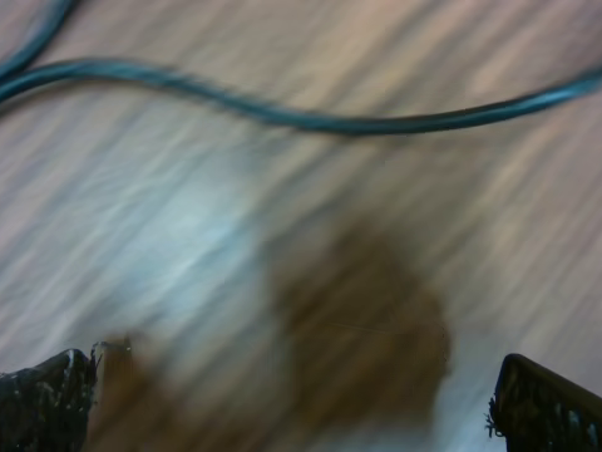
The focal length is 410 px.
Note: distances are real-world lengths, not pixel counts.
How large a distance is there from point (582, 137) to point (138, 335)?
0.141 m

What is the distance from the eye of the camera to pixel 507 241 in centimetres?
11.8

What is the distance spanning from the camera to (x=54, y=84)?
115 millimetres

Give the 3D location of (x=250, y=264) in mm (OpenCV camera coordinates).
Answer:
(-14, 11, 114)

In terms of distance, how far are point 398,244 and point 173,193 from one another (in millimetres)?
65

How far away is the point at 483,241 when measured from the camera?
11.7cm

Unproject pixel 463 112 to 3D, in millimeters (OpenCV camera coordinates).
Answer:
(48, -34, 120)

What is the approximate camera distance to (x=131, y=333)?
111 mm

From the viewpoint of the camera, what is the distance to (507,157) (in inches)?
4.70

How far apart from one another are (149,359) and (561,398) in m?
0.096

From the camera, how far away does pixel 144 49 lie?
0.384 ft

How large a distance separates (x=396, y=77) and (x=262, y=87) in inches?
1.56

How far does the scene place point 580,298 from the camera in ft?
0.385

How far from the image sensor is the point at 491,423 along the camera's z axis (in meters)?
0.113
